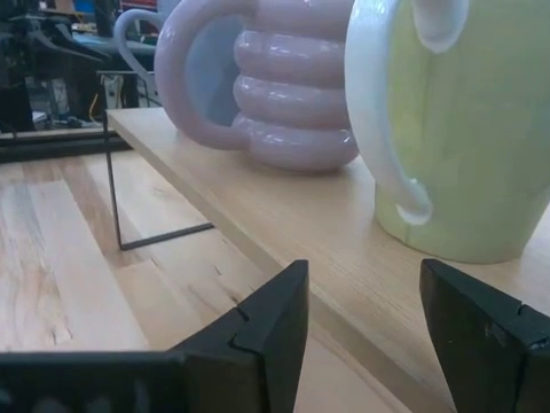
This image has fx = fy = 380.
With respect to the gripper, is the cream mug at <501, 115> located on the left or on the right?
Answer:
Right.
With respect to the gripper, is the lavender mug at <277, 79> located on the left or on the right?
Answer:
Left.
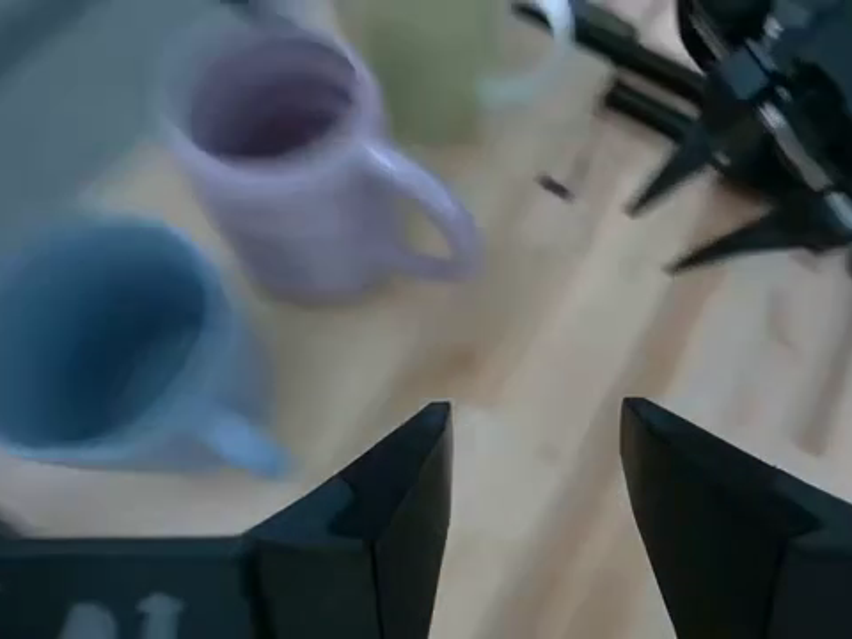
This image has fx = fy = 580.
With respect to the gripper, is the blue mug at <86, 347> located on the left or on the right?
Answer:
Left.
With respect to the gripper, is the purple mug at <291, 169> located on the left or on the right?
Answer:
Left.
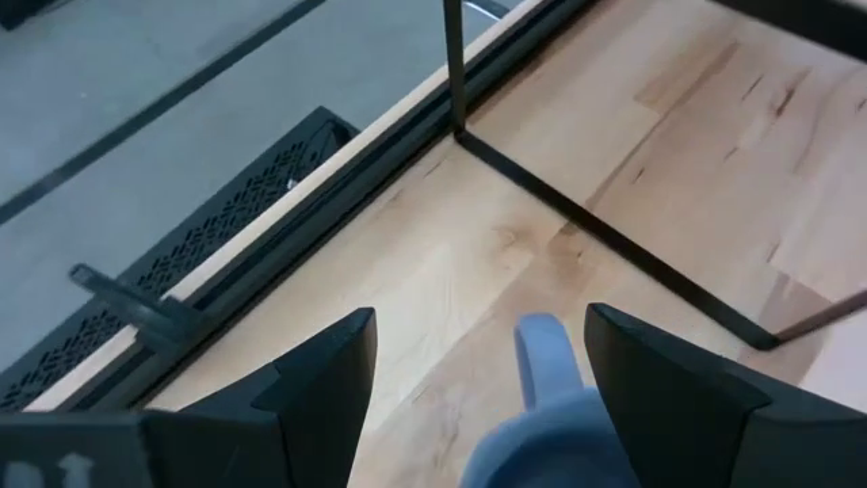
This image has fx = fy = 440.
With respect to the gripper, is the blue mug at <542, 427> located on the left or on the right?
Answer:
Right.
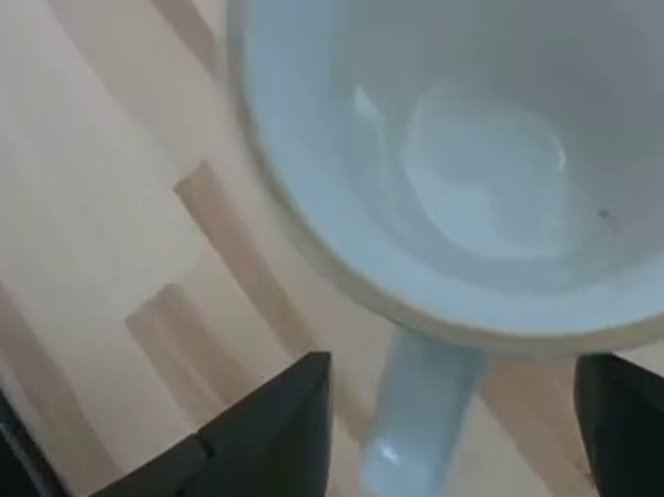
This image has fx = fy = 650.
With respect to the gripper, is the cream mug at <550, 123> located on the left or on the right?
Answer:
Right.
